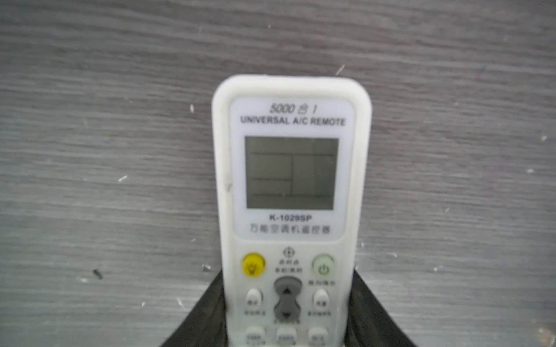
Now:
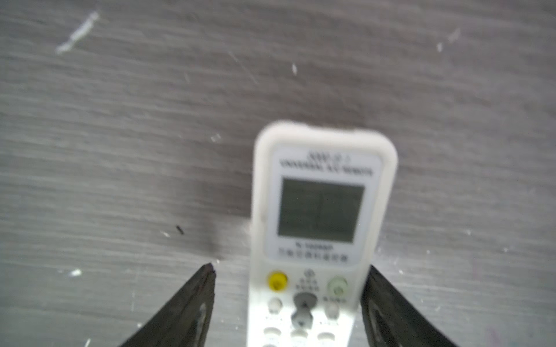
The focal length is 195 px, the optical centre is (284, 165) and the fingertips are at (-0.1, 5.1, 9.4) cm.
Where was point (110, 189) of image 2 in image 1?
[18, 238]
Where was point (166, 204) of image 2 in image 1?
[79, 248]
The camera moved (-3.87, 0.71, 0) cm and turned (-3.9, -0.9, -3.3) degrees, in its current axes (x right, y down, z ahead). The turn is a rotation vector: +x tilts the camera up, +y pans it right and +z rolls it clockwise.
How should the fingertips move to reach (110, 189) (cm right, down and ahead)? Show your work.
In image 1: (18, 238)
Lens distortion: small
Corrected for the turn = (18, 238) rotated by (3.9, 0.9, 3.3) degrees = (28, 207)
Disparity in x = 28 − 110 = -82 px
Pixels from centre = 28 − 284 = -256 px
Depth = (focal length × move right − pixels from centre × move ahead) ÷ disparity = (195 × (-3.87) − (-256) × 0) ÷ (-82) = (-754.65 − 0) ÷ (-82) = -754.65 ÷ (-82) = 9.2 cm
Right of the camera = (x − centre x) × depth ÷ focal length = (110 − 284) × 9.2 ÷ 195 = -8.2 cm
Down from the camera = (y − centre y) × depth ÷ focal length = (189 − 165) × 9.2 ÷ 195 = 1.1 cm
From the fingertips = (right, down, depth) − fingertips = (-8.2, 1.1, 9.2) − (-0.1, 5.1, 9.4) = (-8.1, -4.0, -0.2) cm
Between the fingers? no
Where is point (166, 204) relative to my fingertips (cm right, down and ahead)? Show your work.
In image 1: (79, 248)
Lens distortion: small
Corrected for the turn = (79, 248) rotated by (3.9, 0.9, 3.3) degrees = (86, 220)
Disparity in x = 86 − 166 = -80 px
Pixels from centre = 86 − 284 = -198 px
Depth = (focal length × move right − pixels from centre × move ahead) ÷ disparity = (195 × (-3.87) − (-198) × 0) ÷ (-80) = (-754.65 − 0) ÷ (-80) = -754.65 ÷ (-80) = 9.4 cm
Right of the camera = (x − centre x) × depth ÷ focal length = (166 − 284) × 9.4 ÷ 195 = -5.7 cm
Down from the camera = (y − centre y) × depth ÷ focal length = (204 − 165) × 9.4 ÷ 195 = 1.9 cm
From the fingertips = (right, down, depth) − fingertips = (-5.7, 1.9, 9.4) − (-0.1, 5.1, 9.4) = (-5.6, -3.2, 0.0) cm
Between the fingers? no
